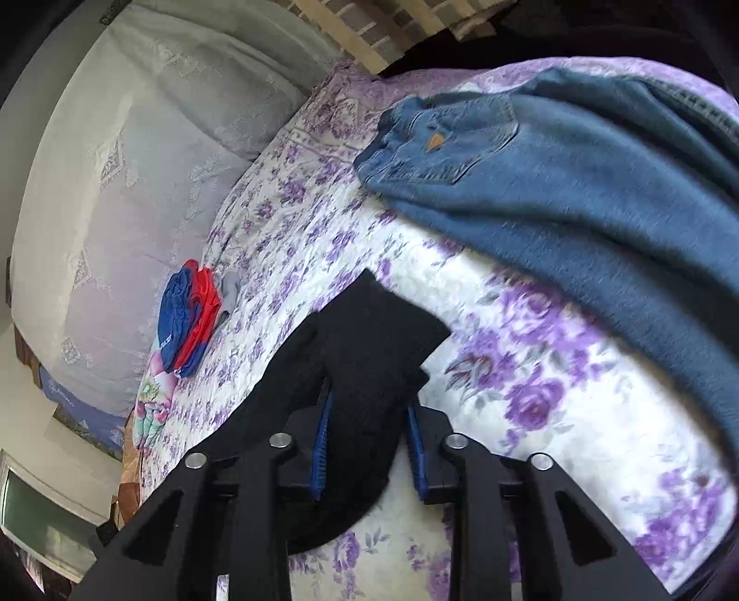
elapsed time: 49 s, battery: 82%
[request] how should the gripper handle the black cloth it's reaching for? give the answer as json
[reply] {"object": "black cloth", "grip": "pinch a fold of the fabric between both jaws", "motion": "lift slowly and straight up", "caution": "avoid catching the bedding underneath"}
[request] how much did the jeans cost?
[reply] can't tell from the photo
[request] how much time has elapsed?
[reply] 49 s
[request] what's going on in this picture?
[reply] a two-jawed gripper is at a piece of black cloth on a bed with a purple floral cover, with blue jeans and some folded clothes lying nearby.
[request] Would you say the spot at pixel x=419, y=300 sits under 93mm away from the camera? Reply YES or NO.
[reply] NO
